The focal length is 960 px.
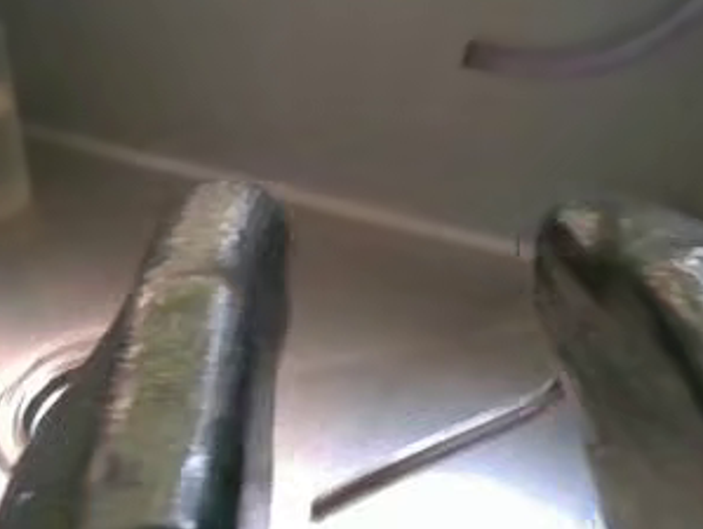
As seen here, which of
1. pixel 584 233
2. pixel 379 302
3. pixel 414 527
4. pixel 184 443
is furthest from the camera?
pixel 379 302

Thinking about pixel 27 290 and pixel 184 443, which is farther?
pixel 27 290

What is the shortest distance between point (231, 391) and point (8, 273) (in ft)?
1.761

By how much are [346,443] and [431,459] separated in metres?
0.041

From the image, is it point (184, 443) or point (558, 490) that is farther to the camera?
point (558, 490)

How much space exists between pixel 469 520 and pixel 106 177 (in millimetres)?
349

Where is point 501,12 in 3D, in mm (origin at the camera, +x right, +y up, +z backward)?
(77, 131, -489)

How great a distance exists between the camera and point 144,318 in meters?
0.068

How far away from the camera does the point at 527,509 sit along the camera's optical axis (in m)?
0.435

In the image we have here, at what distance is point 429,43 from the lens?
1.694ft

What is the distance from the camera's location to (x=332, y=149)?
584 mm

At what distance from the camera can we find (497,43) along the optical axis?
0.500 metres

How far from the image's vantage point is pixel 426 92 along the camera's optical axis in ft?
1.753

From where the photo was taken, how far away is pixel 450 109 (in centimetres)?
53.5

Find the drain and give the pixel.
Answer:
[48,393]

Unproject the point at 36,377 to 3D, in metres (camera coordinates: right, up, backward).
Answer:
(-0.168, -0.059, -0.493)

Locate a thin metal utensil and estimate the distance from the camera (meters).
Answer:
(438,452), 0.460 meters

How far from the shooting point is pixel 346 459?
45.7 centimetres

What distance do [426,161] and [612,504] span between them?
48.3 cm
